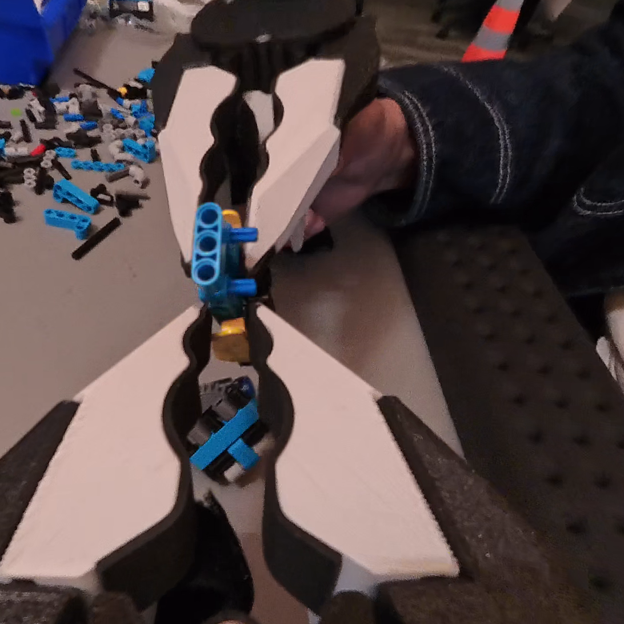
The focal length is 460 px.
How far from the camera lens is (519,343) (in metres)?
0.286

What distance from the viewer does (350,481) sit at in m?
0.076

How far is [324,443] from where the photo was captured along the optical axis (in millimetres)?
84

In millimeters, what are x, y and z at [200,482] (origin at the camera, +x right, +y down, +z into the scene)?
(-51, 78, 197)

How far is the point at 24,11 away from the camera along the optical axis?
35.5 centimetres

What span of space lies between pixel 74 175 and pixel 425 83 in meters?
0.250

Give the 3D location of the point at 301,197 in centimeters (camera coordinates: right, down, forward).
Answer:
(-0.5, -3.7, 16.0)

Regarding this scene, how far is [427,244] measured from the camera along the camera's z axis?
34.2cm

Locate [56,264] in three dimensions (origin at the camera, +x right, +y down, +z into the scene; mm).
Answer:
(-158, -29, 264)

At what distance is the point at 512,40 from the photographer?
366.9 cm

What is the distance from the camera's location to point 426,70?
0.334 metres

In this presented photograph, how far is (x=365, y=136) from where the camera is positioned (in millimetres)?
267

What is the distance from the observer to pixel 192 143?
169 mm
